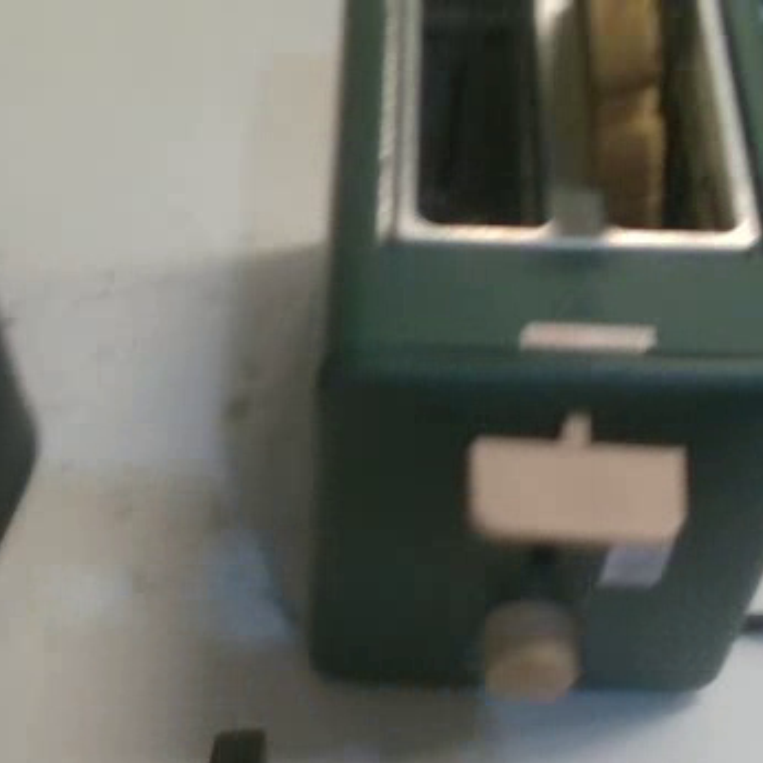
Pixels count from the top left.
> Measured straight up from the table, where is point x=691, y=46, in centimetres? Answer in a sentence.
Point x=691, y=46 is 15.6 centimeters above the table.
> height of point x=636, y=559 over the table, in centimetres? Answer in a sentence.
Point x=636, y=559 is 8.3 centimeters above the table.
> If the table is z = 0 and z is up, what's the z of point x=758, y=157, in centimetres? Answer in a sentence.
Point x=758, y=157 is 16.0 centimeters above the table.
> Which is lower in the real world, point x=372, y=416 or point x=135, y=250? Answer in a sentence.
Of point x=372, y=416 and point x=135, y=250, point x=135, y=250 is lower.
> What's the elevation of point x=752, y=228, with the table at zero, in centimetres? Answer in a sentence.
Measured up from the table, point x=752, y=228 is at 15.9 centimeters.
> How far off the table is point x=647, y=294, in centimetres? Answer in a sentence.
Relative to the table, the height of point x=647, y=294 is 15.8 centimeters.
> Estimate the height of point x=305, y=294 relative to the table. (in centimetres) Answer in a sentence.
Measured up from the table, point x=305, y=294 is at 0.0 centimeters.
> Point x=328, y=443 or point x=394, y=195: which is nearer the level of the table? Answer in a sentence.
The one that's lower is point x=328, y=443.
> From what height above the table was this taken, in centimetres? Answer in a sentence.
The lens's height over the table is 38.4 centimeters.
